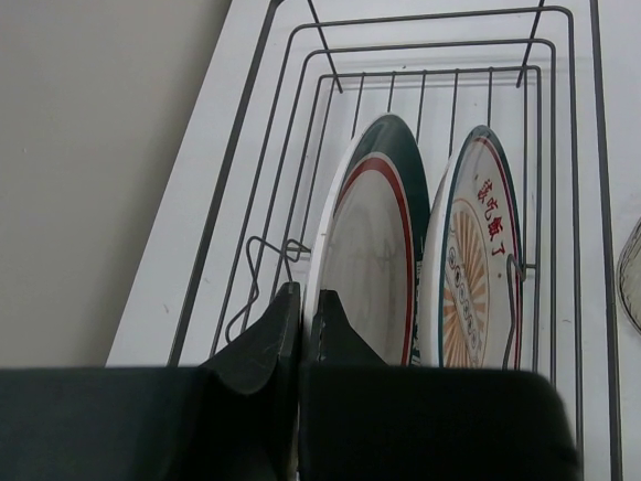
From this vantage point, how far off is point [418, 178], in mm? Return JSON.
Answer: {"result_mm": 226}
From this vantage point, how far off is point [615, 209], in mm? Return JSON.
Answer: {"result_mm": 342}
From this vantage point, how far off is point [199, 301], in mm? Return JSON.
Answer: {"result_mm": 409}
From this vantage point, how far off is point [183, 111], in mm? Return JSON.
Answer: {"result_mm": 519}
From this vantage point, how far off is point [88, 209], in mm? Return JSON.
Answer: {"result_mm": 407}
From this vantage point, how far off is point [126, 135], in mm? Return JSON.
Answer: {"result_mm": 442}
